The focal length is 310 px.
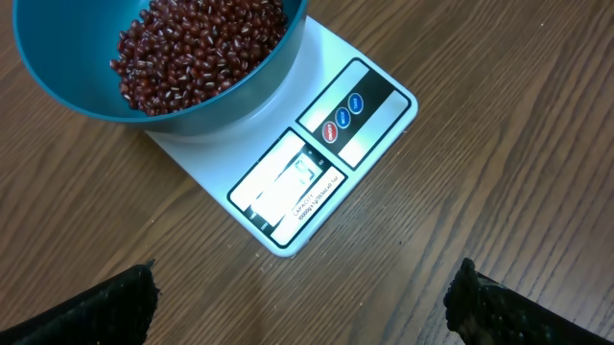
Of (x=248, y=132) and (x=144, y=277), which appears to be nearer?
(x=144, y=277)

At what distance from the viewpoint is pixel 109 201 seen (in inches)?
9.76

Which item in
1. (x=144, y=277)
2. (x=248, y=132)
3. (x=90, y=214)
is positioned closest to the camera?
(x=144, y=277)

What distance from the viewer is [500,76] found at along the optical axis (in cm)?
24.1

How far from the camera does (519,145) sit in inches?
8.95

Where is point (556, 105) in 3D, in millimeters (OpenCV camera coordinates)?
(187, -51, 231)

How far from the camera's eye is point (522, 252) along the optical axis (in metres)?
0.210

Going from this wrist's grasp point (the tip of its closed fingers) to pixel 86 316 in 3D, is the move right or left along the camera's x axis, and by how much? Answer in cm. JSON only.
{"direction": "left", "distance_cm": 4.8}

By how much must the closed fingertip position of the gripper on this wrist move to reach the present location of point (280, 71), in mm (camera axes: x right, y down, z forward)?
(-15, -91, 81)

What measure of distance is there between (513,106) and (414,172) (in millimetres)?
92

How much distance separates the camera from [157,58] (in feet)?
0.683

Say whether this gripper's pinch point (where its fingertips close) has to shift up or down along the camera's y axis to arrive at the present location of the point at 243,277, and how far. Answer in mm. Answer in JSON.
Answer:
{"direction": "down", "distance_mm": 41}

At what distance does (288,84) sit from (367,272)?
0.482ft

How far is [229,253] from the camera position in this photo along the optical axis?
0.229m

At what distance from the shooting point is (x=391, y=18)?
26.2cm

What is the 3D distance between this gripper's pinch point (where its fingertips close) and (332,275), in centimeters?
13.0

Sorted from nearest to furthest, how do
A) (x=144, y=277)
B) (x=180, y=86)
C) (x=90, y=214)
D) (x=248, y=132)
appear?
(x=144, y=277)
(x=180, y=86)
(x=248, y=132)
(x=90, y=214)

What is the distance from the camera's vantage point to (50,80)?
0.164m

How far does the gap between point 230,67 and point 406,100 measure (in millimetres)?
125

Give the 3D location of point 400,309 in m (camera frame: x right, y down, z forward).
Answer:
(0.062, 0.092, 0.210)

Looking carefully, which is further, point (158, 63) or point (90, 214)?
point (90, 214)

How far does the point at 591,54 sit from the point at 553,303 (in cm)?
19.0

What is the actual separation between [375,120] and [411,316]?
13.7 centimetres

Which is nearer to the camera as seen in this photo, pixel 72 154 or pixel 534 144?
pixel 534 144

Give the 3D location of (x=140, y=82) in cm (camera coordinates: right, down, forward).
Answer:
(-11.4, -6.2, 21.0)

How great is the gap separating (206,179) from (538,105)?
25.3cm

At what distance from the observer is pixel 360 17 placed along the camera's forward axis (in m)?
0.265
